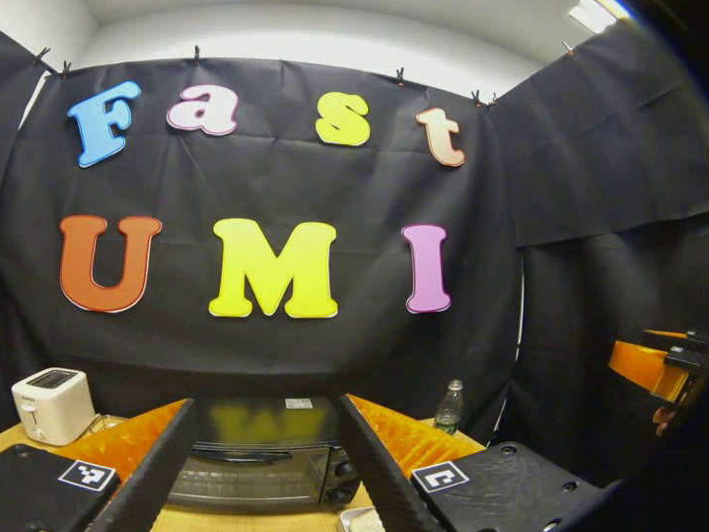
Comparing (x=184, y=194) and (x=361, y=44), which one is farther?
(x=361, y=44)

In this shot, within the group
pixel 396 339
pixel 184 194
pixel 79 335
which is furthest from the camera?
pixel 396 339

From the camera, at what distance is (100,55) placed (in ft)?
2.35

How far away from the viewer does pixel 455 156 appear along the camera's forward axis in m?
1.04

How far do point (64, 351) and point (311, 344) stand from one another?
2.202 ft

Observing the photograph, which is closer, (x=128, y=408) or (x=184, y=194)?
(x=128, y=408)

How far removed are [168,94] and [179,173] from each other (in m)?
0.35

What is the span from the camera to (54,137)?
558mm

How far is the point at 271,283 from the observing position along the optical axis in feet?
2.57

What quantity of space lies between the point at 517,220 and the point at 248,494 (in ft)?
3.88

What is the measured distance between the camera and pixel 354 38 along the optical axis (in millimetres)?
1066

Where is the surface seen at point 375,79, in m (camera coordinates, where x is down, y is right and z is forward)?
(-0.782, 0.127, 0.995)

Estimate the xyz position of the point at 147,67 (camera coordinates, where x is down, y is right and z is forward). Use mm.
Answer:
(-803, -654, 705)

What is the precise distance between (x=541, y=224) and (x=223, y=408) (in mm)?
1080

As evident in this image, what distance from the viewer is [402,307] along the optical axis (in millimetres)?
888

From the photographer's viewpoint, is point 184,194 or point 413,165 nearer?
point 184,194

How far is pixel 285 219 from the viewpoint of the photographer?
84.4cm

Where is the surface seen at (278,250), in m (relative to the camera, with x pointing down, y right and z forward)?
(-0.048, -0.202, 0.824)

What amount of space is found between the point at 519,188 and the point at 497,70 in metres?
0.67

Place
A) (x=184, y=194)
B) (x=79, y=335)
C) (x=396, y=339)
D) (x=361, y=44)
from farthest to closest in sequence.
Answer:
(x=361, y=44)
(x=396, y=339)
(x=184, y=194)
(x=79, y=335)

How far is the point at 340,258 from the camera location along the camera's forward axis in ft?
2.85

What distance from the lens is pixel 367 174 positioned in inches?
36.72

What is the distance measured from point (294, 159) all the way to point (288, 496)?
927 mm
